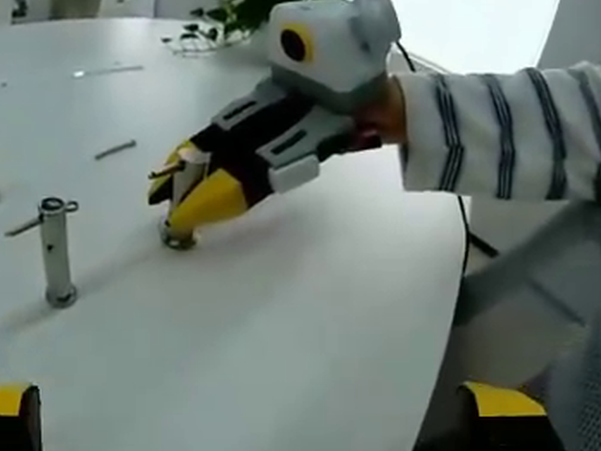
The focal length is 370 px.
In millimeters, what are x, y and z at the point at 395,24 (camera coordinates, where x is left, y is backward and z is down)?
(-62, -196, -122)

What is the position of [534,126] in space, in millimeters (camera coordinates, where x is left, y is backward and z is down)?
(-197, -250, -80)

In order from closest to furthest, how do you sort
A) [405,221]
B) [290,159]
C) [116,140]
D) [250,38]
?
[290,159] → [116,140] → [405,221] → [250,38]

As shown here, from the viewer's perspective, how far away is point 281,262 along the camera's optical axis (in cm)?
26.4

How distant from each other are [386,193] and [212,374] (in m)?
0.326

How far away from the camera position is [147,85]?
1.575ft

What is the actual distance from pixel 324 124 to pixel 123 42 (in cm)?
70.7

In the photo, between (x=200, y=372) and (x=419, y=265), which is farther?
(x=419, y=265)

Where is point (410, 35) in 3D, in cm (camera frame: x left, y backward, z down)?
(-80.1, -220.1, -129.1)

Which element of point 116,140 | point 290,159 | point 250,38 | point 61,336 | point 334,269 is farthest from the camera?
point 250,38

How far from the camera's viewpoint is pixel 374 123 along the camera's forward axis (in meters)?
0.257

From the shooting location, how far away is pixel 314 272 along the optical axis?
268 millimetres

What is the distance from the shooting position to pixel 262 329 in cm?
20.8

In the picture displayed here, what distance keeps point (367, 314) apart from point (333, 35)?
18.5cm

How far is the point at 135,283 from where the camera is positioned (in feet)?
0.653

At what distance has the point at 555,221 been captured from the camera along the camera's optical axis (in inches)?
10.94

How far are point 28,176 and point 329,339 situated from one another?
0.262 m

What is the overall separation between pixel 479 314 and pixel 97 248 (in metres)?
0.336

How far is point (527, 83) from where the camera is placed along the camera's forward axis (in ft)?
0.815

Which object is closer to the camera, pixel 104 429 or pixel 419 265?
pixel 104 429

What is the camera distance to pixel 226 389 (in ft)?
0.551

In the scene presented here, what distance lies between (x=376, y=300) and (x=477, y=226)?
2.408 metres

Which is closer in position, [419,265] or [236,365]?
[236,365]
